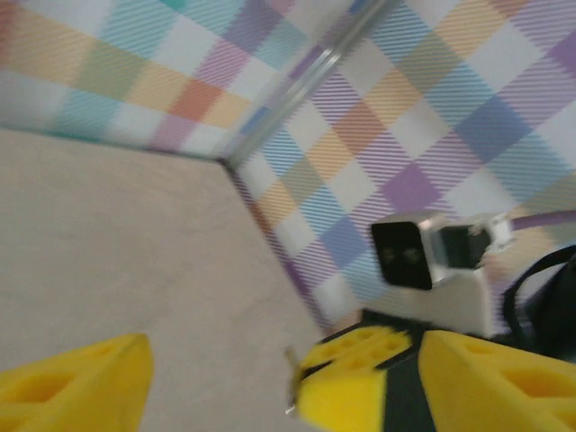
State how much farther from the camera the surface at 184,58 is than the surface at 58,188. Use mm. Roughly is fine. Around 94 millimeters deeper.
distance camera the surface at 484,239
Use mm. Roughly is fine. Looks like 185 millimeters.
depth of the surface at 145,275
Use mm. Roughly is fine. It's about 504 millimeters away.
